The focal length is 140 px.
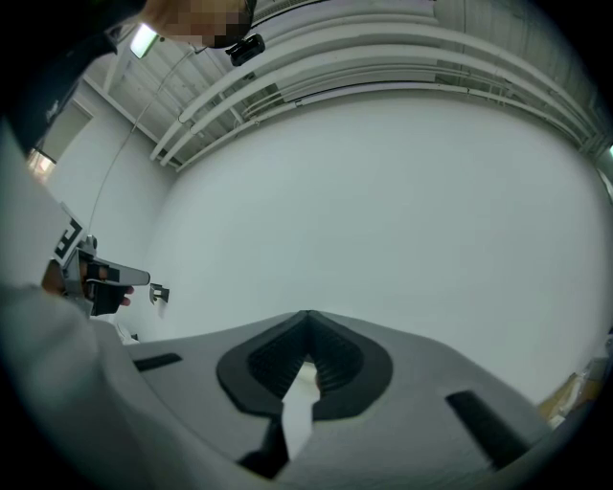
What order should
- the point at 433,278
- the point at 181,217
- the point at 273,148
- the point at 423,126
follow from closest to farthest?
the point at 433,278 < the point at 423,126 < the point at 273,148 < the point at 181,217

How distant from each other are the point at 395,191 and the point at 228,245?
749 millimetres

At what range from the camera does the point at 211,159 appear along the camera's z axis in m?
1.238

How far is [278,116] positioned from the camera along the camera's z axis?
1067mm

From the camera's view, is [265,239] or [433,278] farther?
[265,239]

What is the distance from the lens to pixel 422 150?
0.469 meters

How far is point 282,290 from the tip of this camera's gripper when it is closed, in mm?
394

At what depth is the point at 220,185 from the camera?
0.916 metres

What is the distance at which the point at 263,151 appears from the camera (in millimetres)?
865

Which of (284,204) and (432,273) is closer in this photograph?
(432,273)

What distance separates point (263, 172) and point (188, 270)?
74.0 cm

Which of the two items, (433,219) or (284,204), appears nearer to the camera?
(433,219)

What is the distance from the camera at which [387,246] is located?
405mm

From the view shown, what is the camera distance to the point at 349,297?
39.4cm

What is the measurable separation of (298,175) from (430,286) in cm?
66.8

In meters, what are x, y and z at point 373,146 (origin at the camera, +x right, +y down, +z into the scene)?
(0.300, -0.429, 0.564)

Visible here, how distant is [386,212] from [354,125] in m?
0.595

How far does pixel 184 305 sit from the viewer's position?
2.069 ft

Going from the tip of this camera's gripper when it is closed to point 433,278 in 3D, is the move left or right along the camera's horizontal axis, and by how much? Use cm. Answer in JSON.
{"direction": "right", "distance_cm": 36.2}

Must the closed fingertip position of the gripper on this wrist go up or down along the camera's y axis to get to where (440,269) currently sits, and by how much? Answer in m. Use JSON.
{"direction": "down", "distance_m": 0.031}

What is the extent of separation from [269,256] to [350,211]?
341 mm

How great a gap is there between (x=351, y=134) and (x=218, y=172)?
1.027 meters

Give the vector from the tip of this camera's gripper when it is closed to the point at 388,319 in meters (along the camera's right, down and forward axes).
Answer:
(0.226, 0.162, 0.227)

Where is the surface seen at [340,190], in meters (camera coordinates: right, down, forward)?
(0.127, -0.191, 0.536)

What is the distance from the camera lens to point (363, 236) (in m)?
0.443

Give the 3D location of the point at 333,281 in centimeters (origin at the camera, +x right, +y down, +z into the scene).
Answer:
(7.9, 12.7, 42.6)

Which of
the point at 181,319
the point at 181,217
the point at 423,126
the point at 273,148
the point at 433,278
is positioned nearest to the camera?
the point at 433,278
